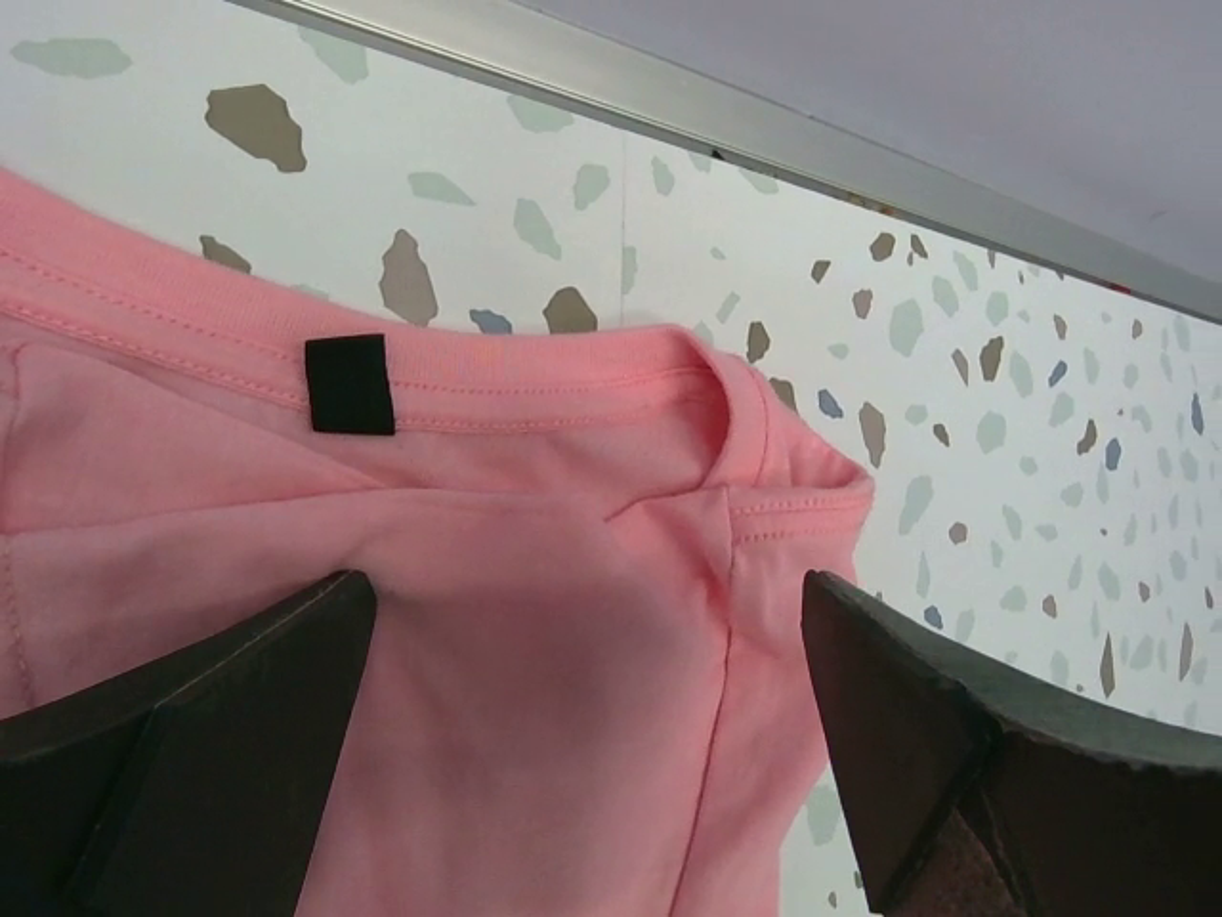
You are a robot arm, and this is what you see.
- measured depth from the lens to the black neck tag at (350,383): 14.5 centimetres
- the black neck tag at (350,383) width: 1.5 centimetres
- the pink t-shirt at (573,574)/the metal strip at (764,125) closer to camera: the pink t-shirt
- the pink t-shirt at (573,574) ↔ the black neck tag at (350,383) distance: 6.2 centimetres
